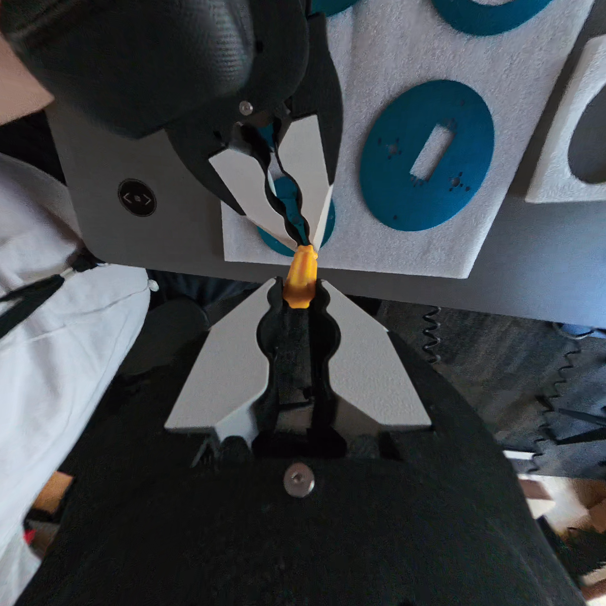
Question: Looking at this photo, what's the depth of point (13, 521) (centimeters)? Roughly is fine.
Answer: 25 cm.

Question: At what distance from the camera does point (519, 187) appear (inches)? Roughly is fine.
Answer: 10 in.

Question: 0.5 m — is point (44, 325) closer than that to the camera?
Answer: Yes.

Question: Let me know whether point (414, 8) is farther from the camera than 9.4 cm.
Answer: Yes.

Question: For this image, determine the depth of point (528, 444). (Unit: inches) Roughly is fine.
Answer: 69 in.

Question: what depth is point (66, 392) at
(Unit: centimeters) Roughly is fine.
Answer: 28 cm.

